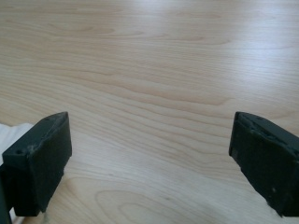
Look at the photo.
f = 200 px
[request] Is the point at (171, 74) more in the foreground than the point at (108, 187)? (yes/no)
[reply] no
[request] what depth is the point at (209, 27) at
[reply] 28.3 centimetres
[request] I'd like to know which is nearer the camera: the point at (154, 214) or the point at (51, 145).
[reply] the point at (51, 145)
[request] How far away does the point at (199, 19) sit from the point where this was shot?
[reply] 29.8 centimetres
[request] Does the gap between the lens and the point at (106, 39) exceed 20 centimetres? (yes/no)
[reply] yes
[request] Measure how far the point at (106, 39) and the point at (154, 214) are from each other.
[reply] 24.5 centimetres
[request] how far the point at (171, 74) from the point at (108, 187)
[reply] 13.9 centimetres
